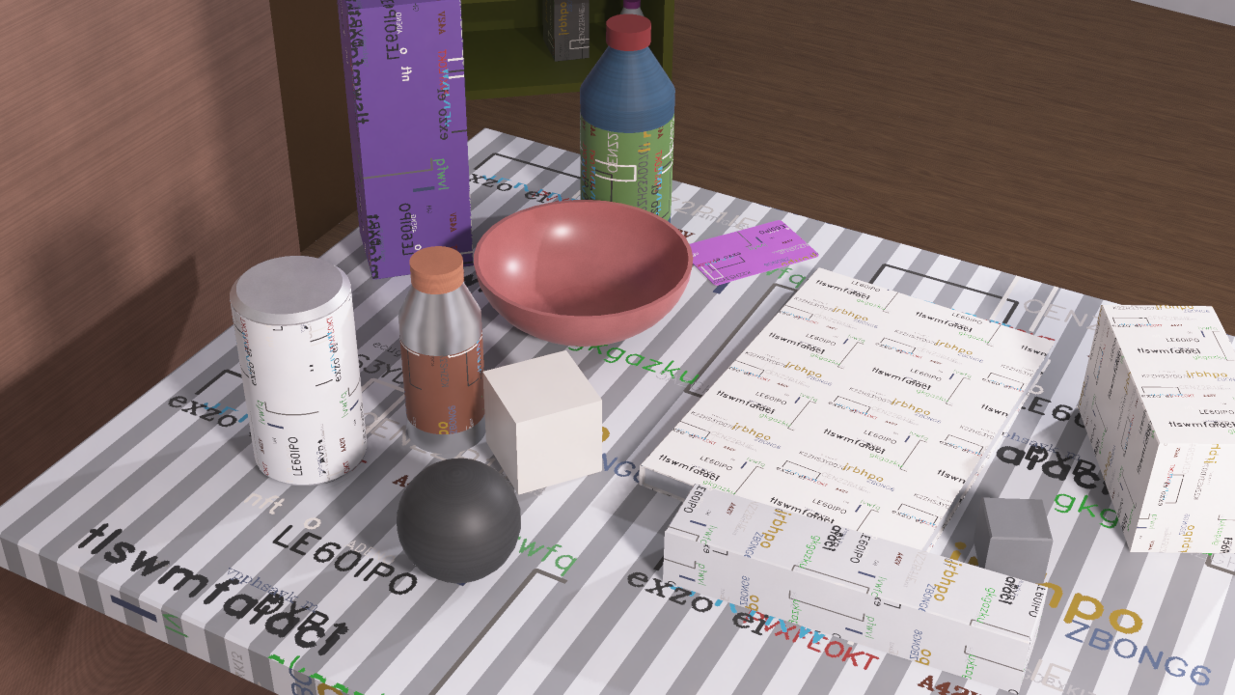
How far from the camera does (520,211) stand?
1102mm

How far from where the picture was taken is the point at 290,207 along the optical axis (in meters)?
1.466

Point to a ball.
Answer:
(458, 520)

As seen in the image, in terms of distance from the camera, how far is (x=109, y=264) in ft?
4.175

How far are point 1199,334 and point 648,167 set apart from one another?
37.9cm

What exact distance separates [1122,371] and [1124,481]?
0.062 metres

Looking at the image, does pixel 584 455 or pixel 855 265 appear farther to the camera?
pixel 855 265

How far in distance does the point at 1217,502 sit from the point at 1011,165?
1827mm

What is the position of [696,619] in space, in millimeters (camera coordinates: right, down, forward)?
(42, 144, 858)

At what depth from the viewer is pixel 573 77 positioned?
9.316 feet

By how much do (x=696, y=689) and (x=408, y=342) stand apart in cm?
26.1

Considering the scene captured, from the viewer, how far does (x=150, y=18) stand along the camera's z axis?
1234 mm

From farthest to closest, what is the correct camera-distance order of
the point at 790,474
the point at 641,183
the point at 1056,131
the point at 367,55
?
the point at 1056,131, the point at 641,183, the point at 367,55, the point at 790,474

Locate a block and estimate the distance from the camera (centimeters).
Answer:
(1013,538), 86.4 centimeters

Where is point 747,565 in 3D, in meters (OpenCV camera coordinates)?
(0.068, 0.114, 0.847)

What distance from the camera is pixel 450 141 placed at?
107.0cm

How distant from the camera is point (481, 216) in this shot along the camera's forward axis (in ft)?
3.890

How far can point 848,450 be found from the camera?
37.36 inches

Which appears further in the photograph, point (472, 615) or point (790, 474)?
point (790, 474)
